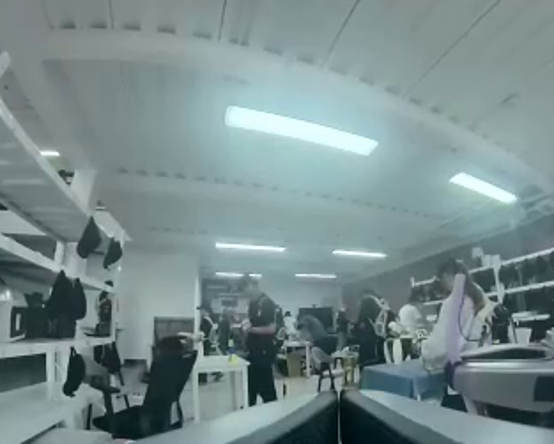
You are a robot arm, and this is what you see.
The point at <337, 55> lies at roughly 1.71m from the camera.
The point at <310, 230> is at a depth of 4.86m.
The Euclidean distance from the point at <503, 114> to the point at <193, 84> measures 2.63m.
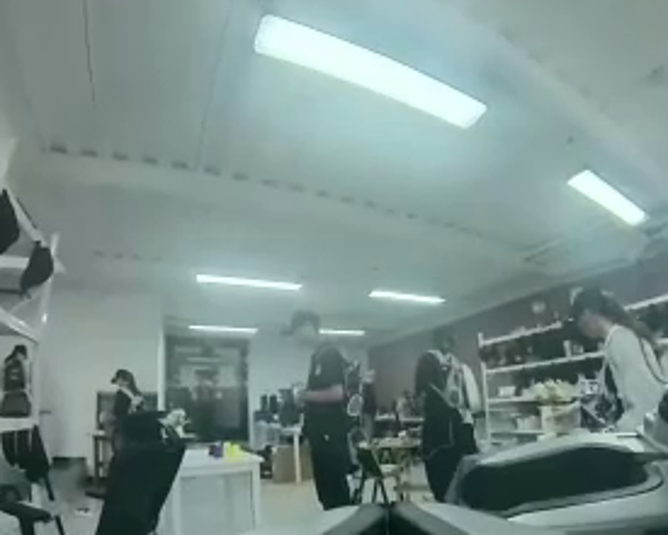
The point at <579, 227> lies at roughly 3.65m from the camera.
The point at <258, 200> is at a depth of 3.10m.
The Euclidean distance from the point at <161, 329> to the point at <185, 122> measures 3.22m.
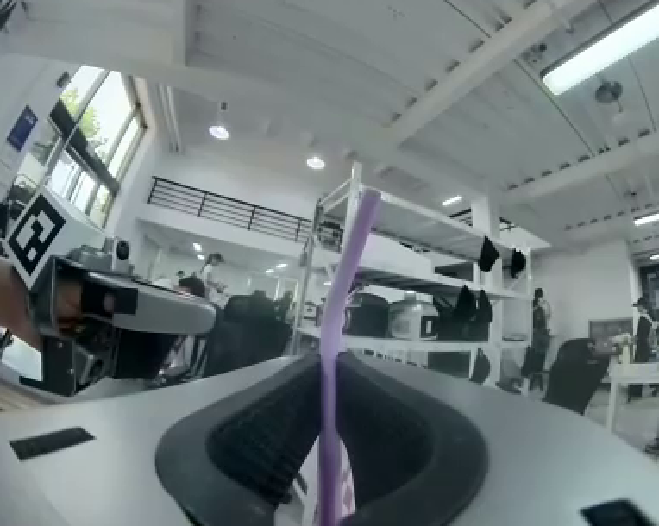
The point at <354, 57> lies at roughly 1.53m from the camera.
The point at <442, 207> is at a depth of 5.34m.
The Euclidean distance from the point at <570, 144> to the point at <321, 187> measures 6.44m.
